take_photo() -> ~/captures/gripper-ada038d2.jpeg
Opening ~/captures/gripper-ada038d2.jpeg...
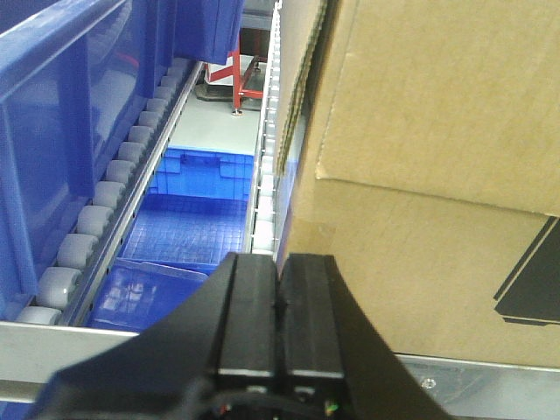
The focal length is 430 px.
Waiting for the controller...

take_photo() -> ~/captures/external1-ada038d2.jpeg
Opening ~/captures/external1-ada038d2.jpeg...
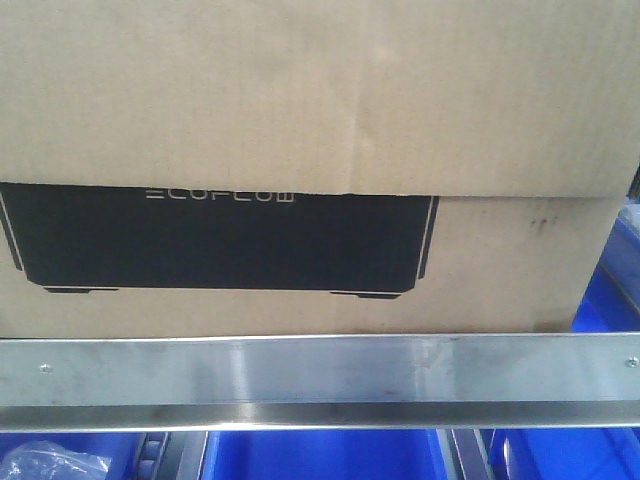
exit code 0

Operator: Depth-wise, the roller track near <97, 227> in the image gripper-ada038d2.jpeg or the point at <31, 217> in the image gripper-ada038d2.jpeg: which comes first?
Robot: The point at <31, 217> in the image gripper-ada038d2.jpeg.
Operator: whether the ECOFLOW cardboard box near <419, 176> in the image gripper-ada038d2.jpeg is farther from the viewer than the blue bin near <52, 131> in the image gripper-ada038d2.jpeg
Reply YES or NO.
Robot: NO.
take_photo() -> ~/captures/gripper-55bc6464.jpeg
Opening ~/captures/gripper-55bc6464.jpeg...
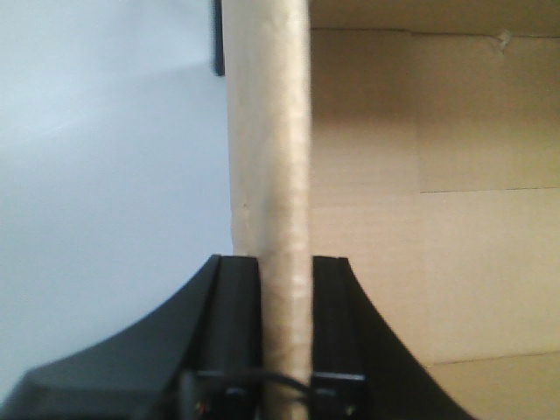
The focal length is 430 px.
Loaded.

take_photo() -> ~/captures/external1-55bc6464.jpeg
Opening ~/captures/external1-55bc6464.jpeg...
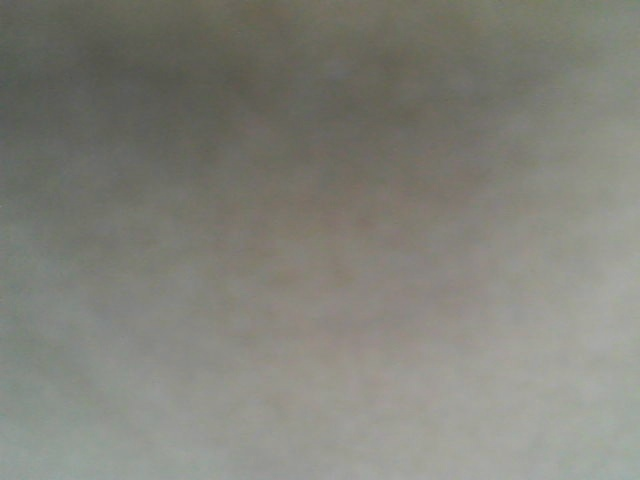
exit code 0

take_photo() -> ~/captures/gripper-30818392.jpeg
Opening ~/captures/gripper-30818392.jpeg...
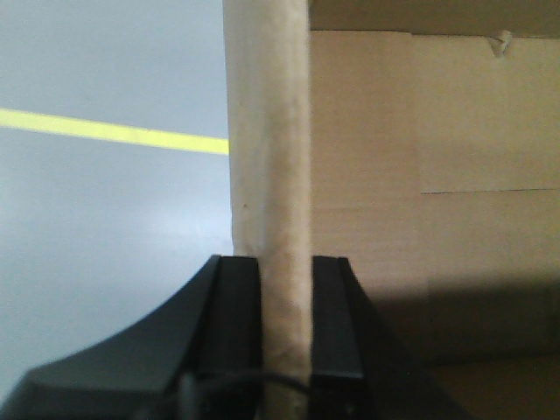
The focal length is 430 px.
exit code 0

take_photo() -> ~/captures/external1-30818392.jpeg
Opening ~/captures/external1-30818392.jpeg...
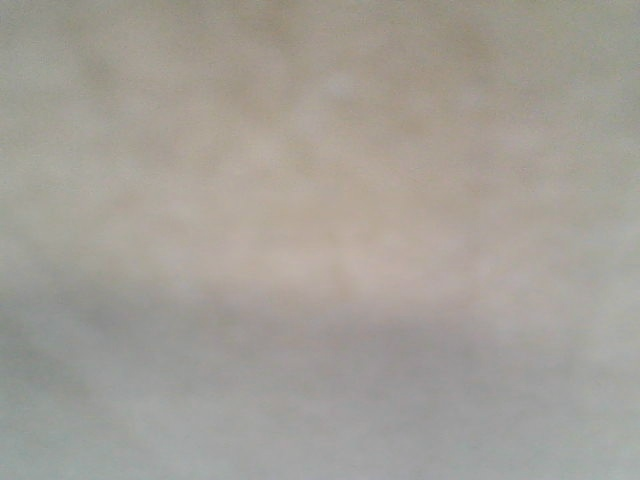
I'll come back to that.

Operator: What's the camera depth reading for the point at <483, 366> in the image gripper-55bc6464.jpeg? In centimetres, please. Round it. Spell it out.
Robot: Thirty-two centimetres.
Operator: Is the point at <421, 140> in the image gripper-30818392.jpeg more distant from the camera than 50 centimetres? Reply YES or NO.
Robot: NO.
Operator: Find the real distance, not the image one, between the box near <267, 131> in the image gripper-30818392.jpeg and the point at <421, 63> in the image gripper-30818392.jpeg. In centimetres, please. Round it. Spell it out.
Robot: Twenty-nine centimetres.
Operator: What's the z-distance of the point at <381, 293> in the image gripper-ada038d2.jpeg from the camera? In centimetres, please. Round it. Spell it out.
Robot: Twenty-three centimetres.
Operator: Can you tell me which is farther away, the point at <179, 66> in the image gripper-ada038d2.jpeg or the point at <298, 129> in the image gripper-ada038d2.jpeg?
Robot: The point at <179, 66> in the image gripper-ada038d2.jpeg.
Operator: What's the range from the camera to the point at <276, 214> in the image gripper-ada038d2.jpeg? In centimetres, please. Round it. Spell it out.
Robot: Thirty-eight centimetres.
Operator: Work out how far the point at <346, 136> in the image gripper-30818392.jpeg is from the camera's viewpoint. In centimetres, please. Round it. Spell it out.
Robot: Thirty-two centimetres.
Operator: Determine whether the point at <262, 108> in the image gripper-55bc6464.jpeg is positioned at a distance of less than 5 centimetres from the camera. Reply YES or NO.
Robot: NO.
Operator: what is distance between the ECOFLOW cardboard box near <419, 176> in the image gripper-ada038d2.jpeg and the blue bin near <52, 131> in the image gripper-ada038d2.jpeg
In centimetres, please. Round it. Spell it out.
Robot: Twenty-four centimetres.
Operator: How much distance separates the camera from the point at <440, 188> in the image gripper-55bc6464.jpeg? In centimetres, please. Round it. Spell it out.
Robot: Thirty-three centimetres.
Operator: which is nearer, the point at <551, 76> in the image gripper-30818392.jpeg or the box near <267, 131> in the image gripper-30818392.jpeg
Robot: The box near <267, 131> in the image gripper-30818392.jpeg.
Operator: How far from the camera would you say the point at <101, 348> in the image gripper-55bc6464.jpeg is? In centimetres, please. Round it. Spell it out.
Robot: Seven centimetres.
